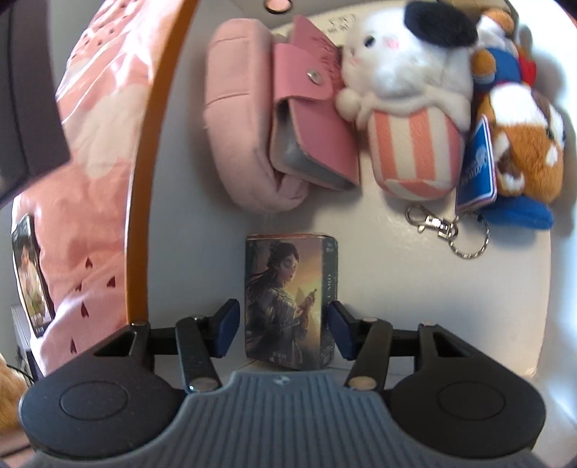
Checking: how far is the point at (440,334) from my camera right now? 8 centimetres
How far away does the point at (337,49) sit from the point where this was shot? 15 centimetres
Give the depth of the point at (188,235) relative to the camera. 14 centimetres
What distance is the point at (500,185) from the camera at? 9 centimetres
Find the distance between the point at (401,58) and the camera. 9 centimetres
